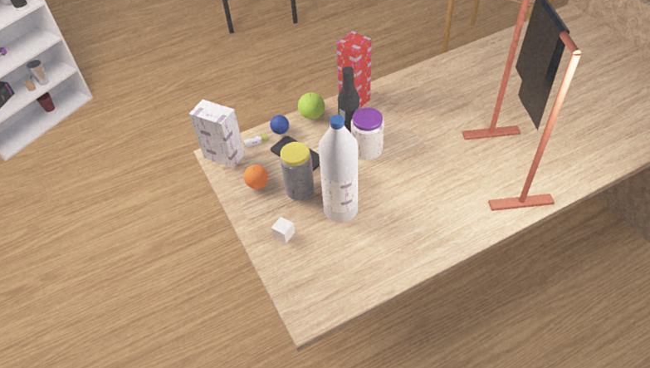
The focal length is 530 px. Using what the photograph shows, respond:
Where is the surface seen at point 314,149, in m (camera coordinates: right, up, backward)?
(-0.031, 0.097, -1.506)

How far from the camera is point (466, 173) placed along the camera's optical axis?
142.4 centimetres

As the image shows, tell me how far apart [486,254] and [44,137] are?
2138 millimetres

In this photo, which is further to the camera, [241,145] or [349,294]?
[241,145]

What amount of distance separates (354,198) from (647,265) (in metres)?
1.340

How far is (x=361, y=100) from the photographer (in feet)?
5.220

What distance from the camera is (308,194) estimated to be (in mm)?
1376

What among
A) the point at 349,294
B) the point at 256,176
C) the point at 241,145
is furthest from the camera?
the point at 241,145

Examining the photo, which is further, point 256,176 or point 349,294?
point 256,176

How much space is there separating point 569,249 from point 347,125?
1.120m

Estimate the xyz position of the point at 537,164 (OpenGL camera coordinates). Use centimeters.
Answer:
(49.3, 4.4, -122.7)

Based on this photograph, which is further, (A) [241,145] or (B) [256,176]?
(A) [241,145]

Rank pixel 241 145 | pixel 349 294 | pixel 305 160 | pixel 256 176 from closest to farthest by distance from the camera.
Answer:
pixel 349 294, pixel 305 160, pixel 256 176, pixel 241 145

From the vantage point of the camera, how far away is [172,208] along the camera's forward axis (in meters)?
2.261

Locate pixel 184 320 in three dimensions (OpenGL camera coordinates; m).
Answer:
(-0.511, -0.495, -1.919)

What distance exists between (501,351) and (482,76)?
3.013 ft

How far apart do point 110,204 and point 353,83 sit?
1.398 m

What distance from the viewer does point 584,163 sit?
4.680 ft

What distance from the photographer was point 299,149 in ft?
4.275

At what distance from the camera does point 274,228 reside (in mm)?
1290

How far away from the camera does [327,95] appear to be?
2.696 metres

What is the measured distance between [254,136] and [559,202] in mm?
852

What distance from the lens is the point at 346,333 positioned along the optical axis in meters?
1.854
